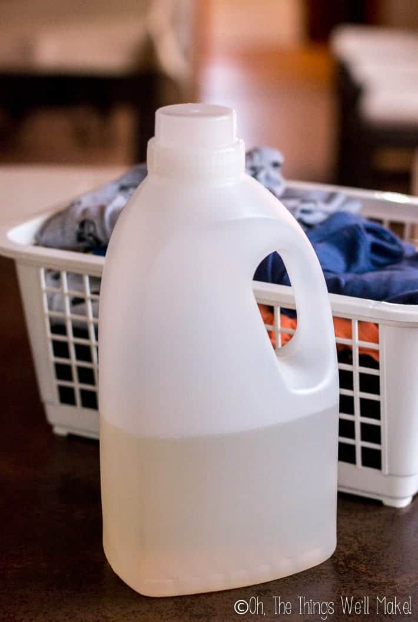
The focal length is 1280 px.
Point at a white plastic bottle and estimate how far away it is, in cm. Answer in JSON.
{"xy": [211, 376], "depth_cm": 76.0}
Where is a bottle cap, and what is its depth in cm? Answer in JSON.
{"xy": [195, 142], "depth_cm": 75.2}
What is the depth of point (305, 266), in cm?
78.4
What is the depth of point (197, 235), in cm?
75.0
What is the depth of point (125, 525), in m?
0.81
